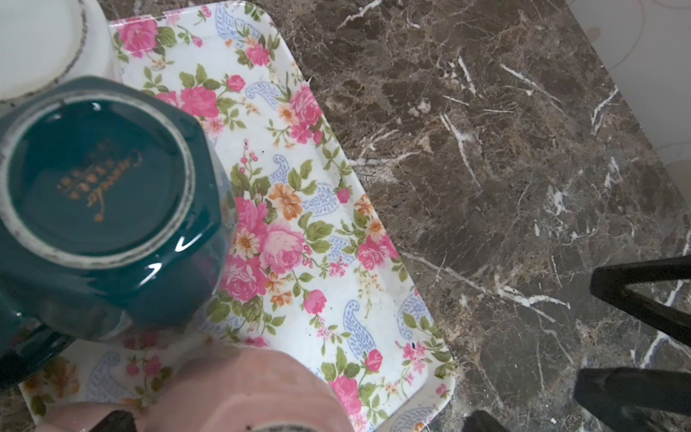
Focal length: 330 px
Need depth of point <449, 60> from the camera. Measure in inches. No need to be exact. That's 14 inches.
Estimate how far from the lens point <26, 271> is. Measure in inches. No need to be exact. About 3 inches from the camera.
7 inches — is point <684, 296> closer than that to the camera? No.
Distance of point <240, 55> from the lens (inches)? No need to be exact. It's 10 inches away.
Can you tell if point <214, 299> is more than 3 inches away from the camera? Yes.
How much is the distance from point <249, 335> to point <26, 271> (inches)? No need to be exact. Best guess: 5 inches.
